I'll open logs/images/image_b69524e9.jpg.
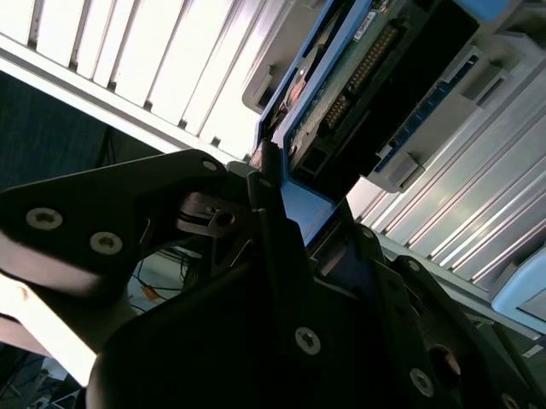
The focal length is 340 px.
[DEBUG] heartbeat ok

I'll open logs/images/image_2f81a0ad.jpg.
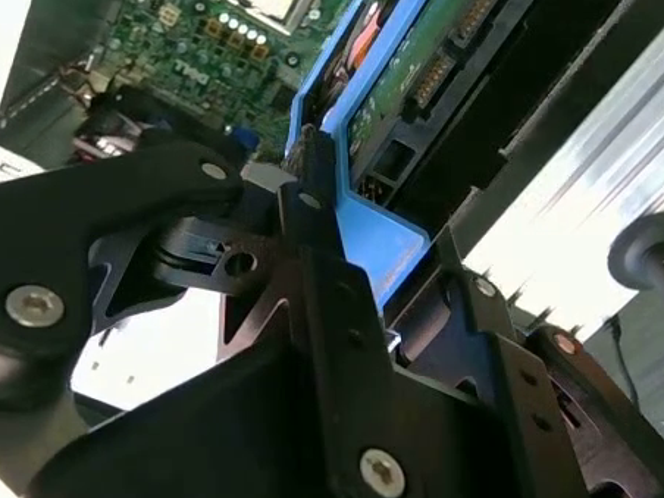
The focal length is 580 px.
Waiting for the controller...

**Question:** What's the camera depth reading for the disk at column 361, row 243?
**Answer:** Somewhere near 0.136 m.

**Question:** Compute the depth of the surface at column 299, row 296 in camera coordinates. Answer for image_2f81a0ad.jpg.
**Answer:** I'd say 0.091 m.

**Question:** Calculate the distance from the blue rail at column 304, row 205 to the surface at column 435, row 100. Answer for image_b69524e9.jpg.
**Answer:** Somewhere around 0.248 m.

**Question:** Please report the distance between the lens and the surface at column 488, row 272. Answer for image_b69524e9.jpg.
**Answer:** The surface at column 488, row 272 sits about 0.459 m away.

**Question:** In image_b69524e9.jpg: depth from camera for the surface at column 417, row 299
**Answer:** Depth: 0.113 m.

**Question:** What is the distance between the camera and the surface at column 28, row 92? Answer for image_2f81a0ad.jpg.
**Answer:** Roughly 0.332 m from the viewpoint.

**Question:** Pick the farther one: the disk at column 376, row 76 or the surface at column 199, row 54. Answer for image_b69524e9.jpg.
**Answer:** The surface at column 199, row 54, by depth.

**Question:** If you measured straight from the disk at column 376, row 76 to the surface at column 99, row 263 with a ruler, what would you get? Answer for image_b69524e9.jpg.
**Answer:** My estimate is 0.104 m.

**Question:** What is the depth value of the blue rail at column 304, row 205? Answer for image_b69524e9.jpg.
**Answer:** That's 0.137 m.

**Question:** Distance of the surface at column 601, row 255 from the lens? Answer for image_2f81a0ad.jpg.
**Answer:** Depth: 0.537 m.

